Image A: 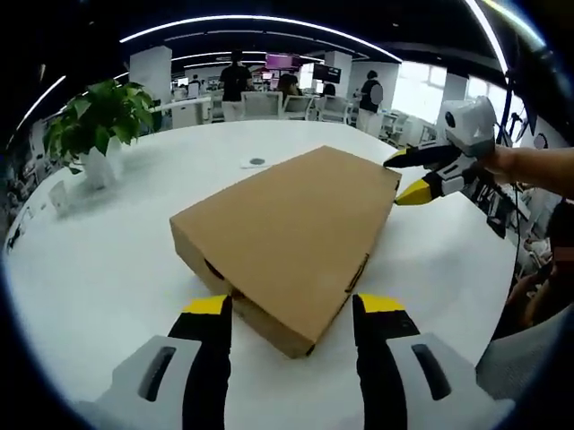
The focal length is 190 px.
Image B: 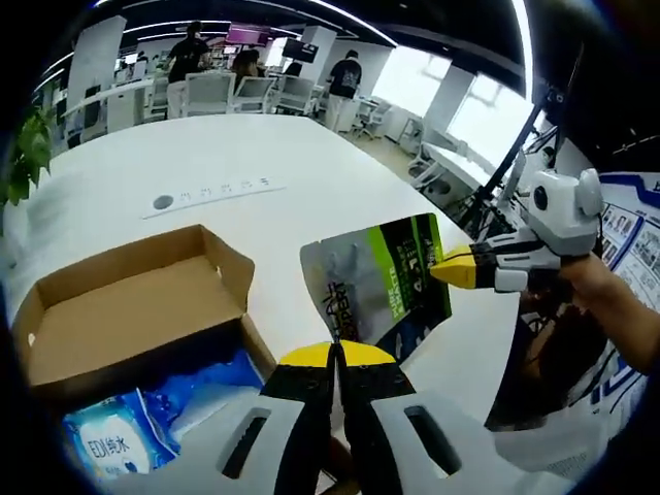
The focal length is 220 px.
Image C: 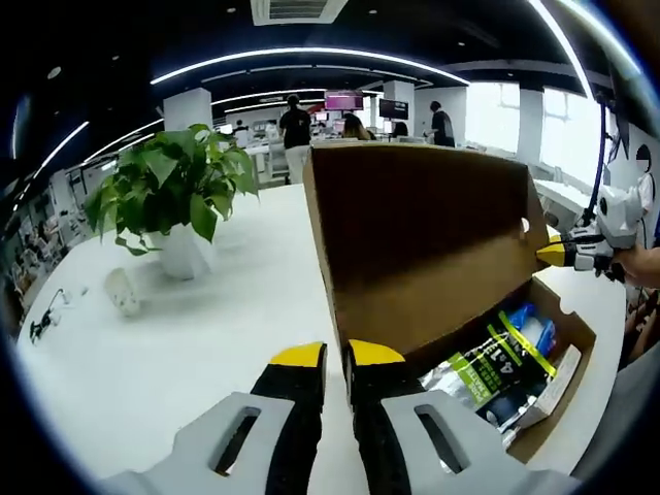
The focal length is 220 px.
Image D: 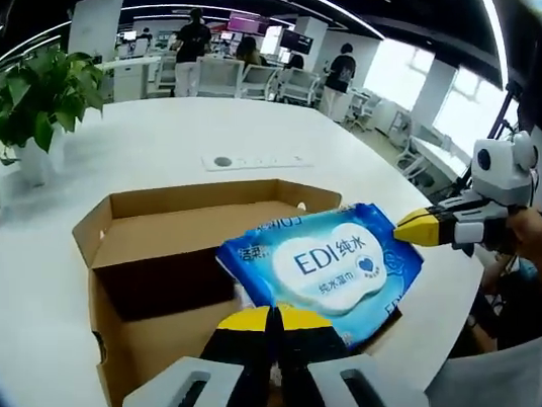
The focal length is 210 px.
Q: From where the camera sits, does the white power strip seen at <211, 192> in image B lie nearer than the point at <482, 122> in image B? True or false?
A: true
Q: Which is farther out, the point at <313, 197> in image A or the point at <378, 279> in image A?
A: the point at <378, 279> in image A
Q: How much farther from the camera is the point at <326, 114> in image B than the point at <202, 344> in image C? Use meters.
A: 2.904 meters
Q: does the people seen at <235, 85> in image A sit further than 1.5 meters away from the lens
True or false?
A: true
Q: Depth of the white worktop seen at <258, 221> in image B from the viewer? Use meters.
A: around 0.337 meters
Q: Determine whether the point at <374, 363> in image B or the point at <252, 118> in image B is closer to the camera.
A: the point at <374, 363> in image B
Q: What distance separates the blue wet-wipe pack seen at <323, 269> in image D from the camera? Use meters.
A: around 0.151 meters
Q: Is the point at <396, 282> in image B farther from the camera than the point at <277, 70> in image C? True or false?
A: false
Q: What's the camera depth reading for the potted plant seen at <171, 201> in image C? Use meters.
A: around 0.263 meters
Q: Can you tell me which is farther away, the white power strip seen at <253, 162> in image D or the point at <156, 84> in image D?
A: the point at <156, 84> in image D
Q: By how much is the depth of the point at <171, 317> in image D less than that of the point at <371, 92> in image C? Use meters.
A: 5.495 meters
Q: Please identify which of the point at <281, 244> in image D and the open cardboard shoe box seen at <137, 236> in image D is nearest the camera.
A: the point at <281, 244> in image D
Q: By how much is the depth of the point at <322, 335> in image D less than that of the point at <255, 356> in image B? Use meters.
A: 0.062 meters
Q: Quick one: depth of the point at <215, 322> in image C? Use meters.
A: around 0.288 meters
